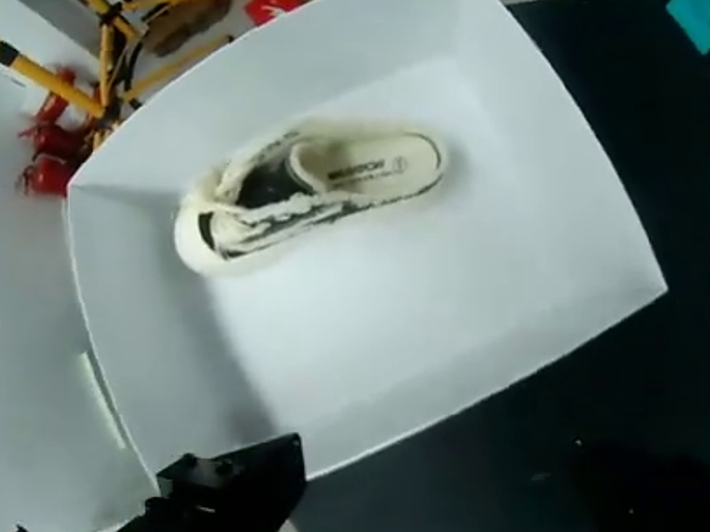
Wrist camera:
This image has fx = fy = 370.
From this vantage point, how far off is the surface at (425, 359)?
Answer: 317 mm
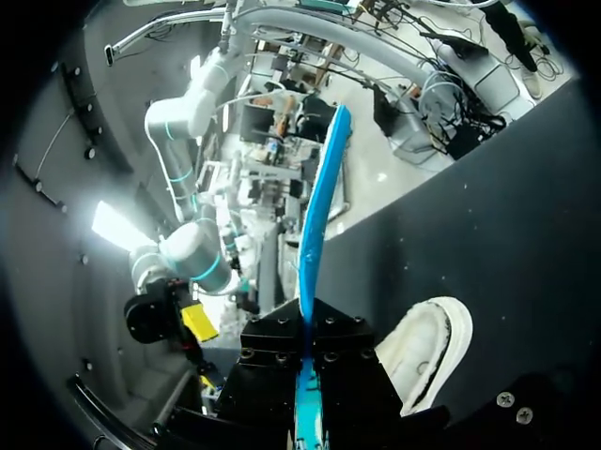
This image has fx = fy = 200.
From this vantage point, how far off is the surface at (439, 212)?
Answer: 206 mm
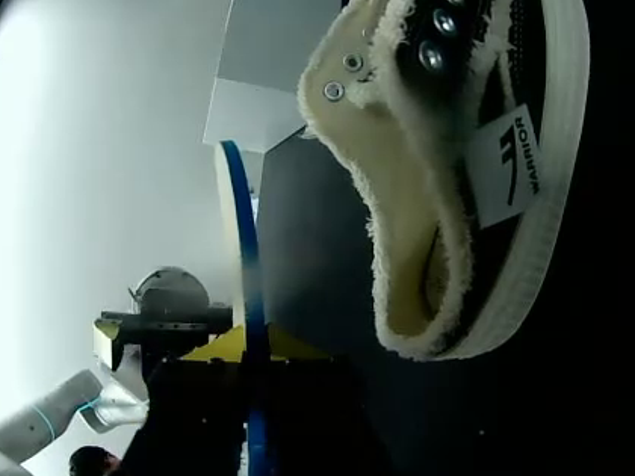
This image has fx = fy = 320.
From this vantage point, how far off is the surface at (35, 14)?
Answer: 966 mm
